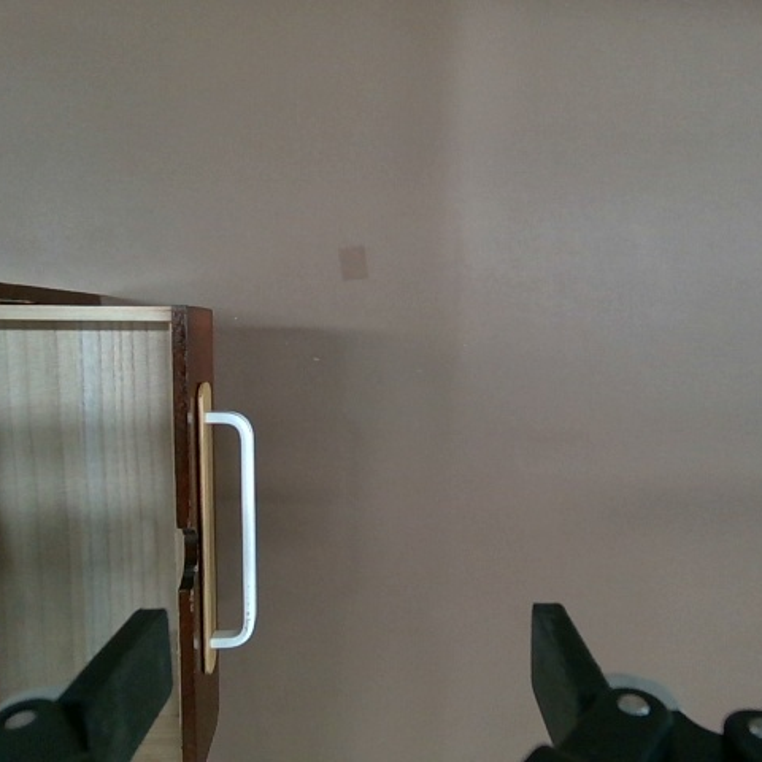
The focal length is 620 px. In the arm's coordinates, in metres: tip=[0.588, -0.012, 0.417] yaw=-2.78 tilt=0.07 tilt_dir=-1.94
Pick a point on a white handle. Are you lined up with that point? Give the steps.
White handle: pixel (226, 638)
Spot straight below the gripper: (355, 395)
Gap right in the image ≈ -0.094 m
Gap up in the image ≈ -0.152 m
Image right, in the arm's axes = (cos(yaw), sin(yaw)) = (cos(-2.78), sin(-2.78)) = (-0.935, -0.354)
Image up, in the arm's axes = (-sin(yaw), cos(yaw)) = (0.354, -0.935)
Move = gap right * image right + gap up * image up = -0.094 * (-0.935, -0.354) + (-0.152) * (0.354, -0.935) = (0.034, 0.175) m
New position = tip + move = (0.588, -0.012) + (0.034, 0.175) = (0.622, 0.163) m
Length of the move = sqrt(0.034^2 + 0.175^2) = 0.178 m
Lined up (within 0.02 m)? 0.178 >= 0.02, so no
